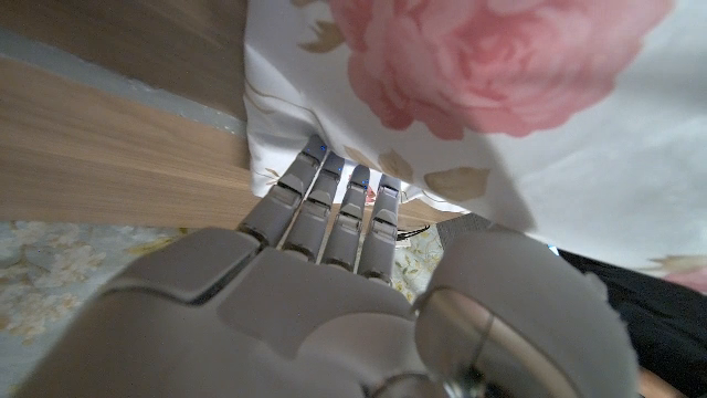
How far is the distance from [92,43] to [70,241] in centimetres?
28.8

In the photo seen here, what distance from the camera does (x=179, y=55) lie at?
0.418 feet

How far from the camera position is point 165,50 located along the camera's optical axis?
0.12 meters

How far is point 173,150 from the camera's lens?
19.8cm

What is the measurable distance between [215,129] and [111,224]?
25.2cm

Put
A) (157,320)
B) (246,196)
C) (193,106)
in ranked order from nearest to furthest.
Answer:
1. (157,320)
2. (193,106)
3. (246,196)

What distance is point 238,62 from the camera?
0.450 feet

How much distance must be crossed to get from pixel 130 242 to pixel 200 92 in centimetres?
28.5

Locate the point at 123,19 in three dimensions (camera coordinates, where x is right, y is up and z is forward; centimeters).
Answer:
(-10.3, 7.6, 10.8)

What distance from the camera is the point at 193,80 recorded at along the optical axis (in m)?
0.14

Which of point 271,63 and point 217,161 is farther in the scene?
point 217,161

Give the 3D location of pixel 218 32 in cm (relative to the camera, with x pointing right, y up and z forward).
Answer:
(-6.8, 7.9, 12.1)

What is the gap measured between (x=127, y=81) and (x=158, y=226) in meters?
0.27

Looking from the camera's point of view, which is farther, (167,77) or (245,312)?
(167,77)

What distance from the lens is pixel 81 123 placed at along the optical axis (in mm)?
156

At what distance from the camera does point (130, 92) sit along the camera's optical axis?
0.467 feet

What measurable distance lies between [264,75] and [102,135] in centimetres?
14.1

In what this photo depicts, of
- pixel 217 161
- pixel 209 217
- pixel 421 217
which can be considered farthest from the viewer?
pixel 421 217

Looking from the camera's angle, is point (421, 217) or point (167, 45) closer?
point (167, 45)

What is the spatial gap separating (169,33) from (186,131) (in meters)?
0.08

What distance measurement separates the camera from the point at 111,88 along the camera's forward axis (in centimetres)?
13.8

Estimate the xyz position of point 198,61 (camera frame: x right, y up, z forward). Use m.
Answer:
(-0.086, 0.073, 0.132)

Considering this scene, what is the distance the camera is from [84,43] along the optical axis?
11.4cm
